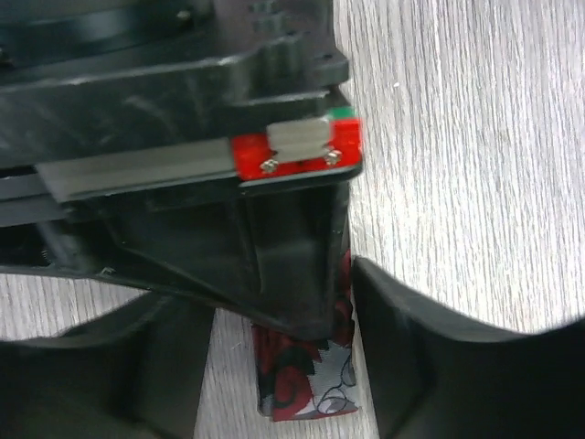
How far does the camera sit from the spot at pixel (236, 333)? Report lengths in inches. 6.0
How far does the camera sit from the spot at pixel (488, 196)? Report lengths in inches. 6.0
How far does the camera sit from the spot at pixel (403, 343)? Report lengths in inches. 3.2
